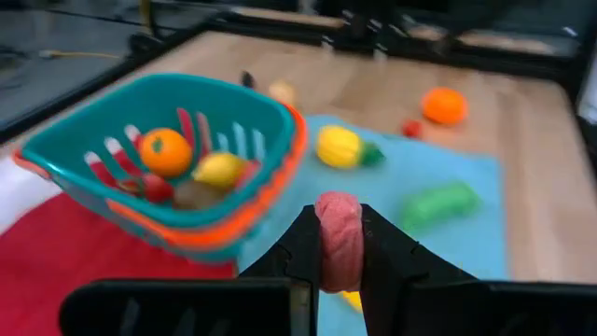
From the camera's viewpoint, the farther of the surface at (544, 56) and the surface at (452, 276) is the surface at (544, 56).
From the viewpoint of this photo, the surface at (79, 94) is 0.49 metres away.
The surface at (324, 299) sits 0.25 metres from the camera.
